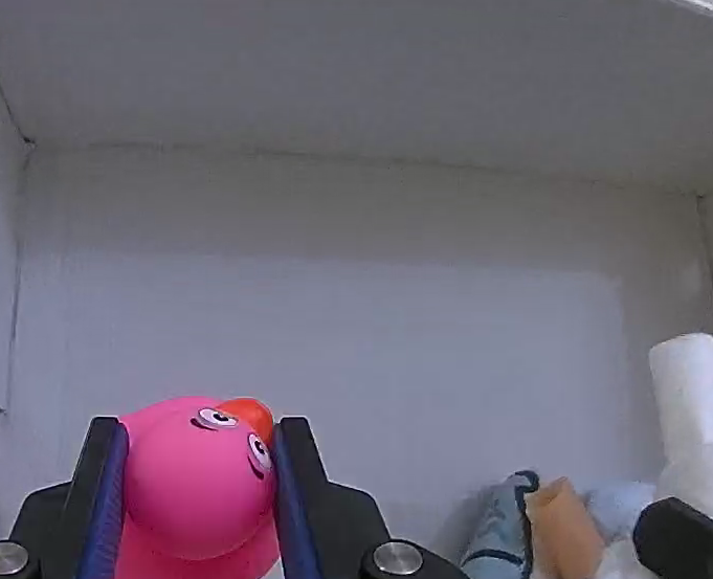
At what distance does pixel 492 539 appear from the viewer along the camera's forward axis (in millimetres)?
211

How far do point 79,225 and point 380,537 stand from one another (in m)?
0.18

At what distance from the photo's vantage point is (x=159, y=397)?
0.22 m

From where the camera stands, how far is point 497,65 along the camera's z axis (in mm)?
203

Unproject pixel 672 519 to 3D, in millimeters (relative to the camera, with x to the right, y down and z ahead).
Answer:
(80, 55, 137)

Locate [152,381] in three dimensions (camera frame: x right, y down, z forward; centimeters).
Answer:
(-7.2, 3.3, 22.0)

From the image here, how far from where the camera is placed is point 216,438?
11.1 cm

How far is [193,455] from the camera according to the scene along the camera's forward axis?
10.9 centimetres

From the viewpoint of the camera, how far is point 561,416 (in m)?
0.26

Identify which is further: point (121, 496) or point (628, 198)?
point (628, 198)

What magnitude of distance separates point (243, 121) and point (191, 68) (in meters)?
0.04

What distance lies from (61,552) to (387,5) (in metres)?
0.16

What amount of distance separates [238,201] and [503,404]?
0.434ft

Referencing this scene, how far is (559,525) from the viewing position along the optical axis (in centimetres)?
19.9

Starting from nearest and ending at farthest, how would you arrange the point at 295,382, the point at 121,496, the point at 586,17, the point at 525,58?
the point at 121,496, the point at 586,17, the point at 525,58, the point at 295,382

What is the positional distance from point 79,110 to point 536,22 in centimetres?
15.9

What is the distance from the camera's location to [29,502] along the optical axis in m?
0.09

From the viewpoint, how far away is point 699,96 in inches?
8.71

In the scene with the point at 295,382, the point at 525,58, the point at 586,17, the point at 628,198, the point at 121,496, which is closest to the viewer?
the point at 121,496

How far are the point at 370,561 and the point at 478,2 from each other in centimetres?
15.3

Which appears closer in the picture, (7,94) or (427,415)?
(7,94)

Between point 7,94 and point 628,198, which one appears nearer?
point 7,94

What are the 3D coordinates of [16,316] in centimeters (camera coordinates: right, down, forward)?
(-12.4, 1.1, 21.3)
